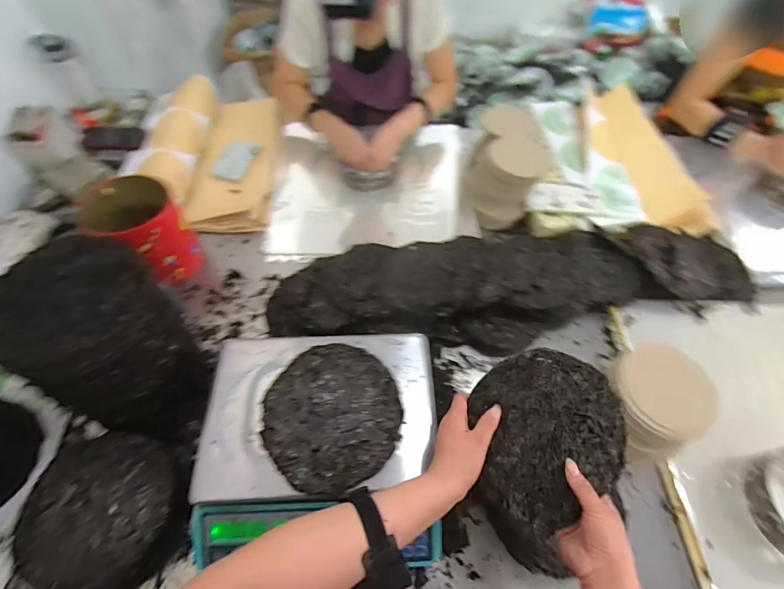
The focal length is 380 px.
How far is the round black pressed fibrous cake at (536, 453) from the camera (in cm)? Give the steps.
Endpoints: (546, 347), (546, 575)
Real size ≈ 27.2 cm
Size in pixels = 575 − 347 = 228 px
Distance from the camera = focal length × real size / size in pixels = 380 × 27.2 / 228 = 45.3 cm
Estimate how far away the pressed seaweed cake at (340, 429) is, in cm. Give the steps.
Endpoints: (331, 343), (331, 497)
Real size ≈ 21.9 cm
Size in pixels = 497 − 343 = 154 px
Distance from the camera = focal length × real size / size in pixels = 380 × 21.9 / 154 = 54.0 cm
